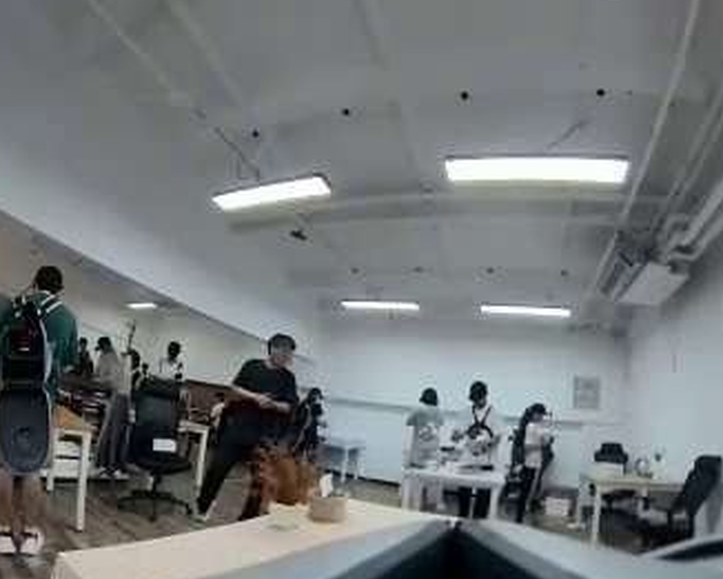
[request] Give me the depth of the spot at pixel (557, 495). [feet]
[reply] around 12.3 ft
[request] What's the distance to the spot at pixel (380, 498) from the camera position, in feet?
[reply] around 13.3 ft
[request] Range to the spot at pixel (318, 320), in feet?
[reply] around 20.5 ft
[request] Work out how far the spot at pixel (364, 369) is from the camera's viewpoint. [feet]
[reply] around 18.9 ft
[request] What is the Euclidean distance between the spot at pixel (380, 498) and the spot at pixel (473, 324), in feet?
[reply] around 10.2 ft
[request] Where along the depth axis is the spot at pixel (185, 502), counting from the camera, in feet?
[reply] around 9.2 ft
